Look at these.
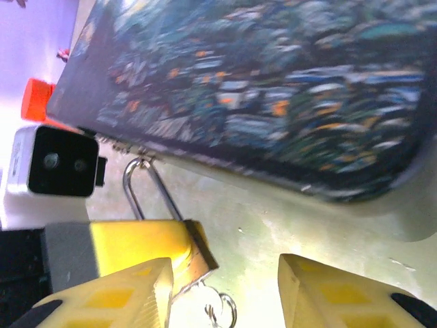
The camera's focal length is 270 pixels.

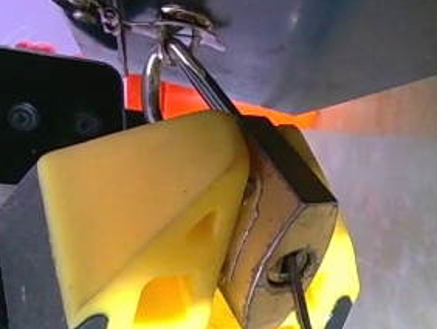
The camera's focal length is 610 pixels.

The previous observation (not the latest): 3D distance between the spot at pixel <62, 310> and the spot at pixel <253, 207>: 148 millimeters
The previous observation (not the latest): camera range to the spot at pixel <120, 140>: 112 millimeters
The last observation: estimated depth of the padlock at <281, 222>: 94 millimeters
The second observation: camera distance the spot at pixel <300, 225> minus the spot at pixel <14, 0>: -655 millimeters
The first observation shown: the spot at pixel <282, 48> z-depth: 70 millimeters
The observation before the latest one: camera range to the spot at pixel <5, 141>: 616 millimeters
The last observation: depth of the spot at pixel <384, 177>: 251 millimeters
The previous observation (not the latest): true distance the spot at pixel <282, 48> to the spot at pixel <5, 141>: 755 millimeters
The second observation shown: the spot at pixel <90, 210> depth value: 104 millimeters
